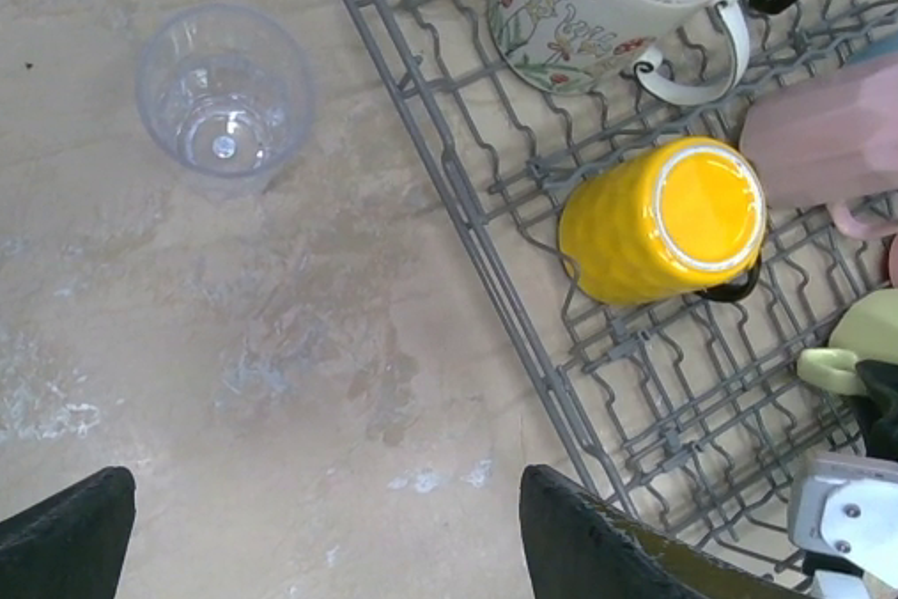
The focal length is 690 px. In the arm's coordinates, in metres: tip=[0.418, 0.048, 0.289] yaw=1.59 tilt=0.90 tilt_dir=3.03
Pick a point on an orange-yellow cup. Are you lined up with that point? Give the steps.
Orange-yellow cup: pixel (670, 224)
Where the gripper would land if lowered straight down: (268, 435)
Offset right in the image ≈ 0.207 m
Offset up in the image ≈ 0.115 m
Image right, in the arm's axes = (cos(yaw), sin(yaw)) = (cos(1.59), sin(1.59)) = (-0.019, 1.000)
Image up, in the arm's axes = (-sin(yaw), cos(yaw)) = (-1.000, -0.019)
Move = offset right × image right + offset up × image up = 0.207 × (-0.019, 1.000) + 0.115 × (-1.000, -0.019) = (-0.119, 0.205) m
Goal = tip + move = (0.418, 0.048) + (-0.119, 0.205) = (0.299, 0.253) m
Length of the move = √((-0.119)² + 0.205²) = 0.237 m
Lined up (within 0.02 m)? 0.237 ≥ 0.02, so no
